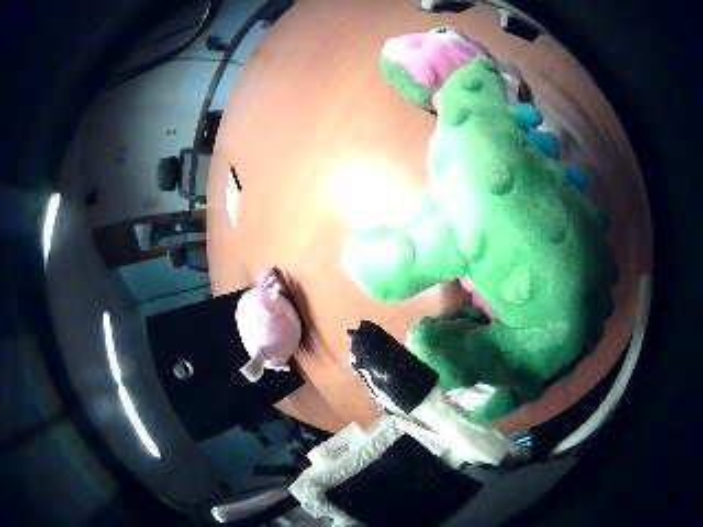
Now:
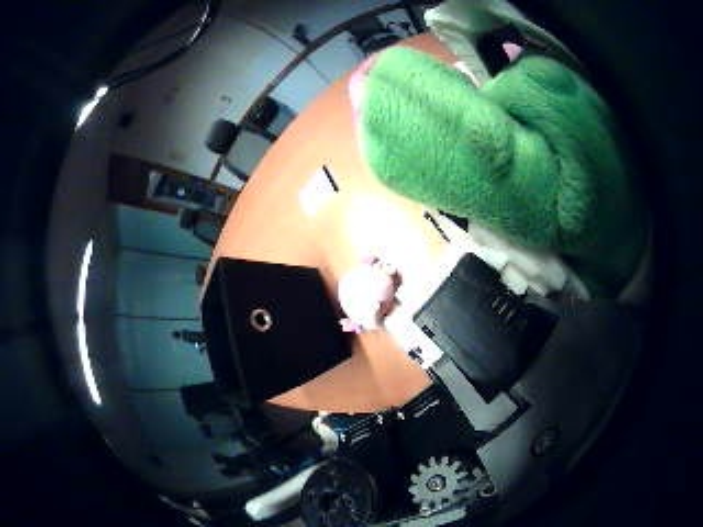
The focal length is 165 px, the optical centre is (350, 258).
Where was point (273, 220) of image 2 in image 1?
[221, 239]
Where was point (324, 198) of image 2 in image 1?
[236, 204]
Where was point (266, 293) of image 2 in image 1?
[186, 339]
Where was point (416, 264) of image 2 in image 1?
[313, 272]
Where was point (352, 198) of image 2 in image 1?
[249, 194]
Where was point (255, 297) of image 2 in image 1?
[176, 348]
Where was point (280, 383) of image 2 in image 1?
[212, 423]
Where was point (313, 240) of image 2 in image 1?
[241, 255]
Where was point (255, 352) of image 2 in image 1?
[185, 398]
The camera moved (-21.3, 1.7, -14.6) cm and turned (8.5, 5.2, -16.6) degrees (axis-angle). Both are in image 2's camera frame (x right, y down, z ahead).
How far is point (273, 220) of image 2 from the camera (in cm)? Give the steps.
Match in image 1: (221, 239)
Lens distortion: too large to triangulate
Estimated depth ~ 70.0 cm
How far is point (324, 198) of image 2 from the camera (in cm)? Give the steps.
Match in image 1: (236, 204)
Lens distortion: too large to triangulate
Estimated depth ~ 52.9 cm
